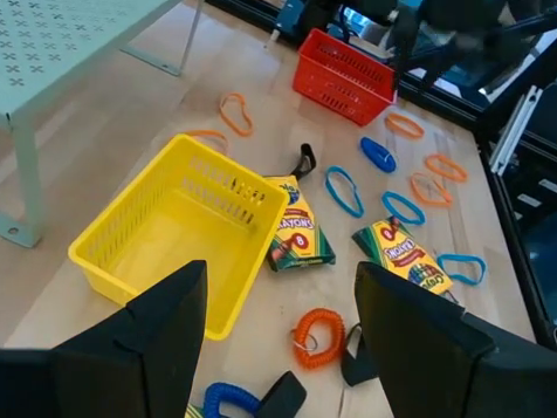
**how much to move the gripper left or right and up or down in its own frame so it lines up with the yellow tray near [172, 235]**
It's 73mm left and 79mm down.

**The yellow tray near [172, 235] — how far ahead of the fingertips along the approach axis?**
Close to 210mm.

